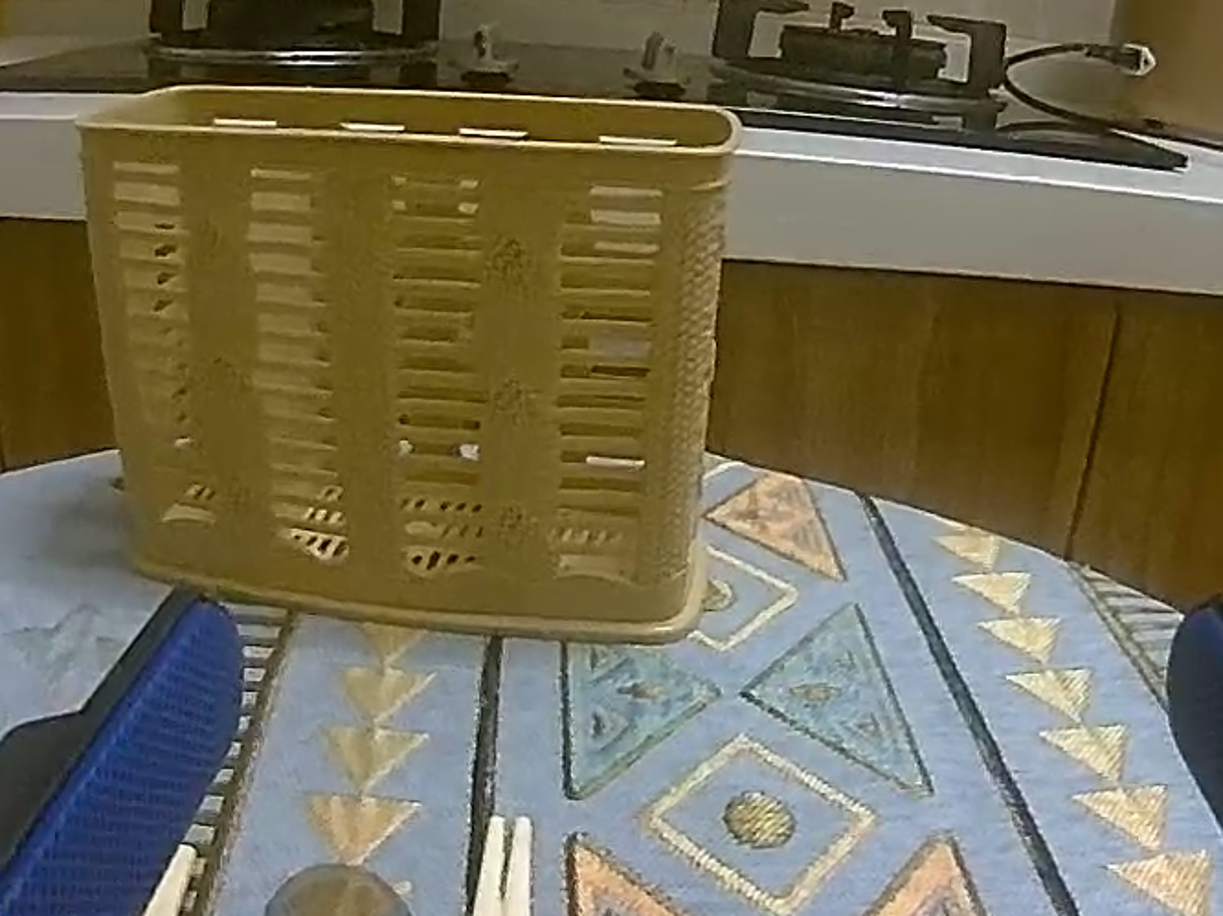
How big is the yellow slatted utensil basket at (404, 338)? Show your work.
Real size ≈ 16.1 cm
Edge pixels: (379, 619), (411, 91)
Size in the image = √((411 − 379)² + (619 − 91)²) = 529 px
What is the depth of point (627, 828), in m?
0.244
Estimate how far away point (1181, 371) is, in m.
0.582
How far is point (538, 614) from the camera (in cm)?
31.4
